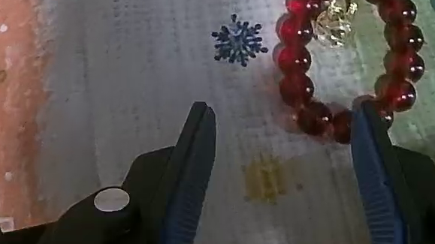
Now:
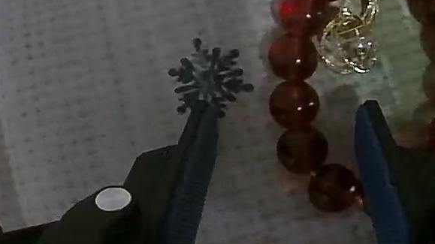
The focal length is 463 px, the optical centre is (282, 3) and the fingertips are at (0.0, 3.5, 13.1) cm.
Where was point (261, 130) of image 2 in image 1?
[270, 76]
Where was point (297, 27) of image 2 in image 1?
[301, 13]
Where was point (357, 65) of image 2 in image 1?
[338, 41]
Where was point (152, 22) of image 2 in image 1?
[205, 1]
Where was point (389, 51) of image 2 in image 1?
[362, 37]
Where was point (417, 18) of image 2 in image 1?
[383, 19]
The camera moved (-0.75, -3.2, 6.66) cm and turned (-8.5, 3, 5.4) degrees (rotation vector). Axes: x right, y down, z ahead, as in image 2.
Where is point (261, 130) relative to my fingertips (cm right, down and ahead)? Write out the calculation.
In image 1: (270, 76)
Lens distortion: small
Corrected for the turn = (270, 76) rotated by (8.5, -3, -5.4) degrees = (250, 9)
Shift in y = 9 - 130 = -121 px
Pixels from centre = 9 - 3 = 6 px
Depth = (focal length * move down - pixels from centre * move ahead) / shift = (463 * (-3.2) - 6 * 6.66) / (-121) = (-1481.6 - 39.96) / (-121) = -1521.56 / (-121) = 12.6 cm
Right of the camera = (x - centre x) * depth / focal length = (261 - 282) * 12.6 / 463 = -0.6 cm
Down from the camera = (y - centre y) * depth / focal length = (130 - 3) * 12.6 / 463 = 3.5 cm
Offset = (right, down, depth) - fingertips = (-0.6, 3.5, 12.6) - (0.0, 3.5, 13.1) = (-0.6, 0.0, -0.5) cm
Is that point where the fingertips would close? yes
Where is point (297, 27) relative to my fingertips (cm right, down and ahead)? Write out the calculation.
In image 1: (301, 13)
Lens distortion: small
Corrected for the turn = (301, 13) rotated by (8.5, -3, -5.4) degrees = (274, -57)
Shift in y = -57 - 27 = -84 px
Pixels from centre = -57 - 3 = -60 px
Depth = (focal length * move down - pixels from centre * move ahead) / shift = (463 * (-3.2) - (-60) * 6.66) / (-84) = (-1481.6 - (-399.6)) / (-84) = -1082 / (-84) = 12.9 cm
Right of the camera = (x - centre x) * depth / focal length = (297 - 282) * 12.9 / 463 = 0.4 cm
Down from the camera = (y - centre y) * depth / focal length = (27 - 3) * 12.9 / 463 = 0.7 cm
Offset = (right, down, depth) - fingertips = (0.4, 0.7, 12.9) - (0.0, 3.5, 13.1) = (0.4, -2.8, -0.2) cm
Is that point where the fingertips would close? no
